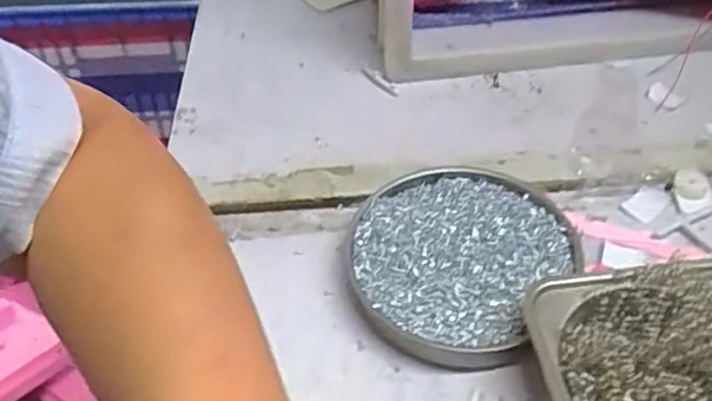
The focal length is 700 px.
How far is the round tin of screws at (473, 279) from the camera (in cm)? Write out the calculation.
Endpoints: (343, 264), (584, 264)
True size ≈ 14.4 cm
Apparent size = 584 - 343 = 241 px
Depth = focal length × true size / apparent size = 700 × 14.4 / 241 = 41.8 cm
